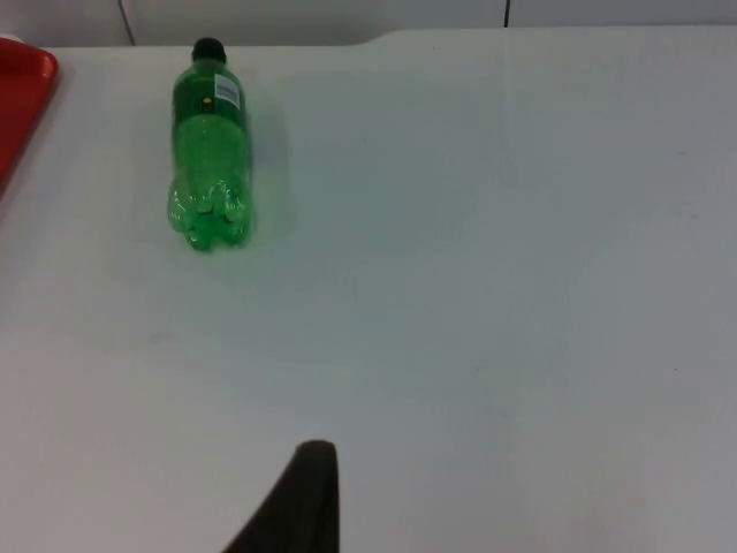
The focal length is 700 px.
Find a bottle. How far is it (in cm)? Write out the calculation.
Position in the image: (211, 206)
Endpoints: (173, 144), (249, 144)
Span in pixels = 249 - 173 = 76 px
Physical span ≈ 6.0 cm
Depth = focal length · physical span / span in pixels = 700 · 6.0 / 76 = 55.3 cm
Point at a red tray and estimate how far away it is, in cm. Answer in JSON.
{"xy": [29, 69], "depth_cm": 69.7}
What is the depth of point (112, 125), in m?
0.654
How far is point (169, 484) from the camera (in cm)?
42.4
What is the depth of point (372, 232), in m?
0.554
